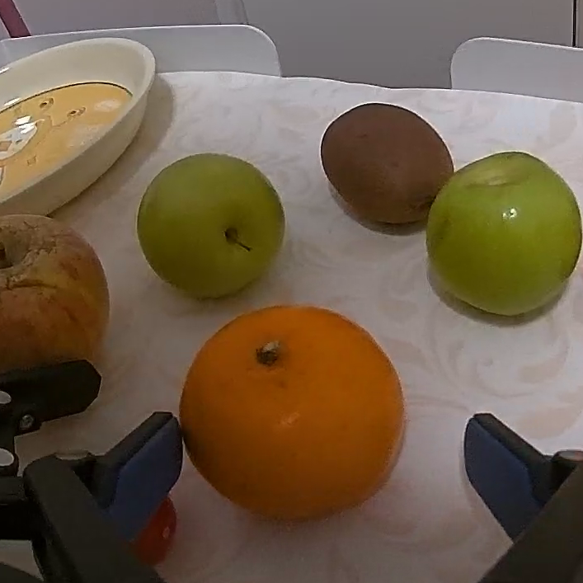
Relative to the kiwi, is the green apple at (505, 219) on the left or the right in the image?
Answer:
right
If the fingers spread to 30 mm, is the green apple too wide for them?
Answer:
yes
